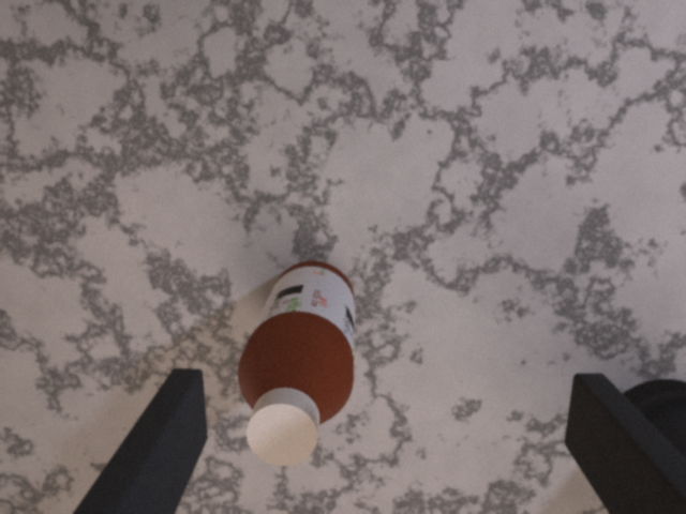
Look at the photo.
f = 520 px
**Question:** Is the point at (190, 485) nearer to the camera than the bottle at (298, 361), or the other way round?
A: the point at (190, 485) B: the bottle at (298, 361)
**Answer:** B

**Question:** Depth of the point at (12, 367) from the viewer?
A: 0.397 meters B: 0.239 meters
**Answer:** A

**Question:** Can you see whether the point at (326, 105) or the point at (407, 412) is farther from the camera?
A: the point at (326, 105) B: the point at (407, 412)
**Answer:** B

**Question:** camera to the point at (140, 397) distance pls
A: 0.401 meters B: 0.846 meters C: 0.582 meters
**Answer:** A

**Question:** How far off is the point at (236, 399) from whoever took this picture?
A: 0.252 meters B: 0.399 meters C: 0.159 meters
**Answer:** B

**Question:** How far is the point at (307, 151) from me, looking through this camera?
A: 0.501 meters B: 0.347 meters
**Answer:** B

